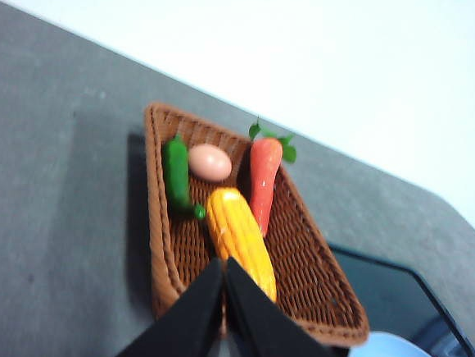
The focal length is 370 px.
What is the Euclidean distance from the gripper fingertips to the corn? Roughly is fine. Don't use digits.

eight inches

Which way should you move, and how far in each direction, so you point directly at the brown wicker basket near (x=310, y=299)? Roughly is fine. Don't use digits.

three inches to the right / six inches down

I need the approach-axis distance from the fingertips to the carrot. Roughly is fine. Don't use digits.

twelve inches

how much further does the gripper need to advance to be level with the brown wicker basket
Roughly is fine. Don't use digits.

seven inches

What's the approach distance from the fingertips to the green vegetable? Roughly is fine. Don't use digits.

ten inches

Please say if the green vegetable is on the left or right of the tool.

left

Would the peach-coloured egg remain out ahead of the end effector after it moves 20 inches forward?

no

